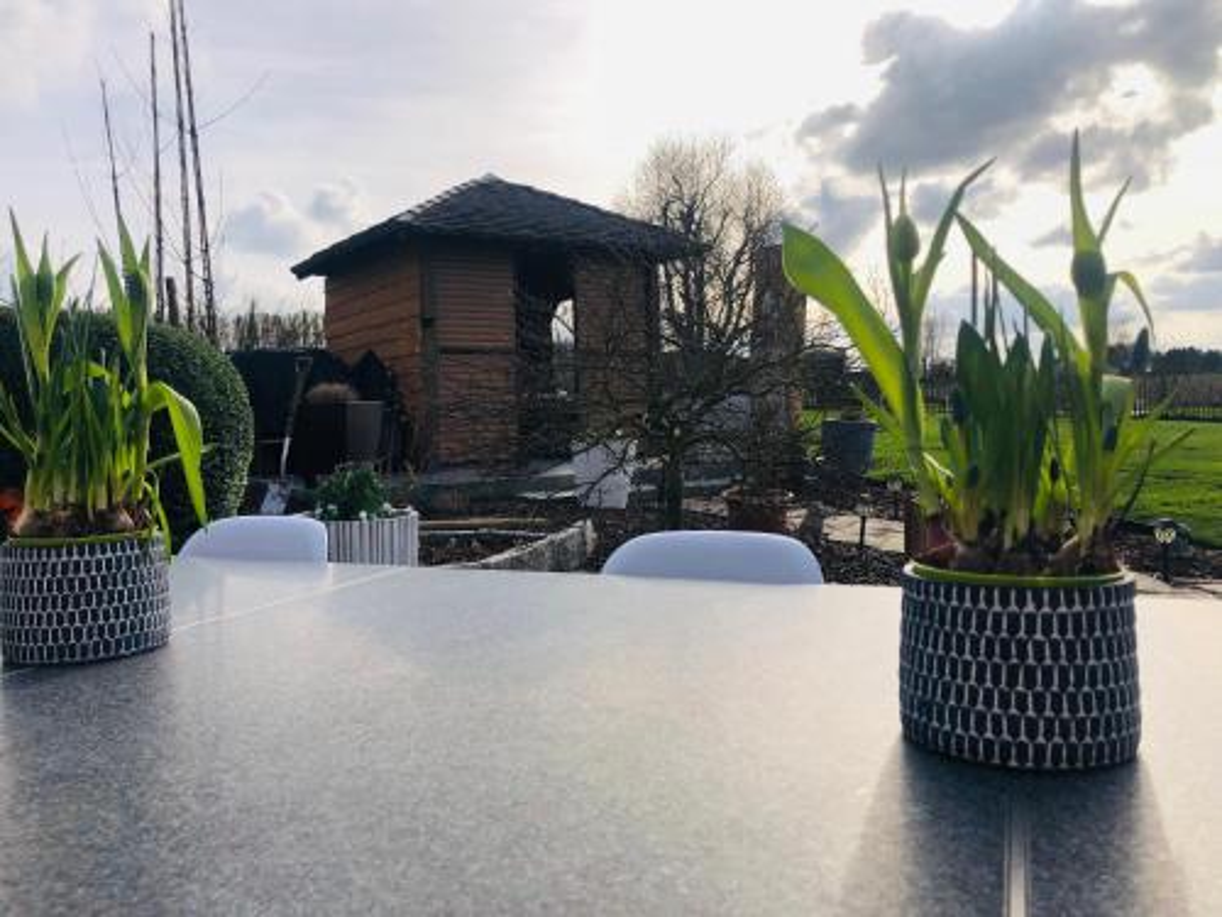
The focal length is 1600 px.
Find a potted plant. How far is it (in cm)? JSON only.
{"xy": [1010, 502], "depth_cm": 93.5}
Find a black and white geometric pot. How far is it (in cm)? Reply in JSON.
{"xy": [1020, 668], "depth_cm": 91.8}
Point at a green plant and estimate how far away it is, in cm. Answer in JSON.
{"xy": [1005, 402], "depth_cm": 92.7}
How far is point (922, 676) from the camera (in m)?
0.94
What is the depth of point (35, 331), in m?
1.11
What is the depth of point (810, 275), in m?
0.94
